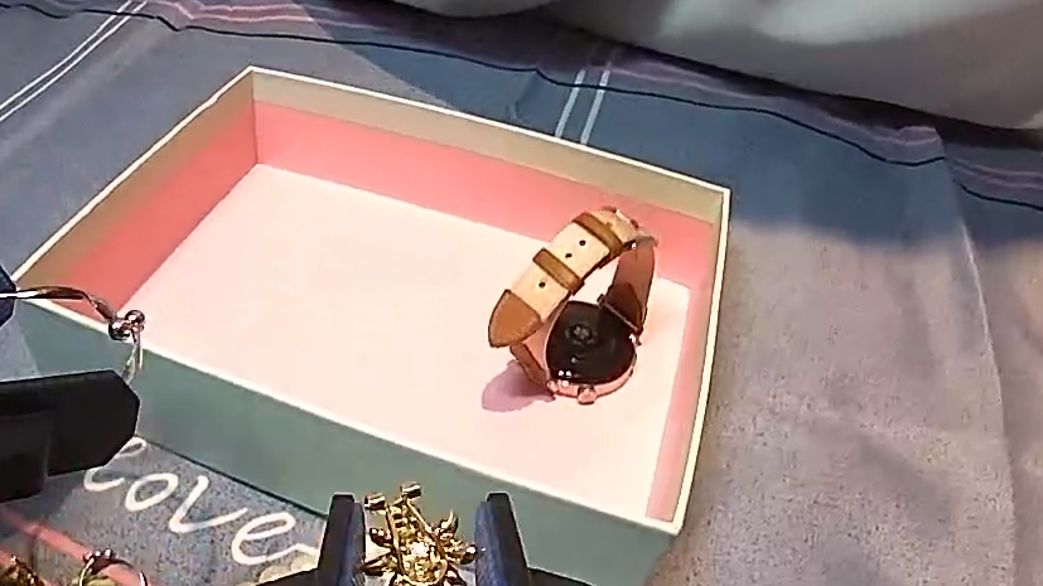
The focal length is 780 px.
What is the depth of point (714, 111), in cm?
37.5
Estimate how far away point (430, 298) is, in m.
0.29
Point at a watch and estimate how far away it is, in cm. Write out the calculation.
Pixel: (579, 348)
Opposite edges: (529, 377), (650, 235)
Size in pixels = √((650 − 529)² + (377 − 235)²) = 187 px
Physical size ≈ 6.0 cm
Depth = focal length × physical size / size in pixels = 780 × 6.0 / 187 = 25.0 cm
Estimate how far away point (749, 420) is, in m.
0.24
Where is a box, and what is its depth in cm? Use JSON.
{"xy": [313, 246], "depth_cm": 30.6}
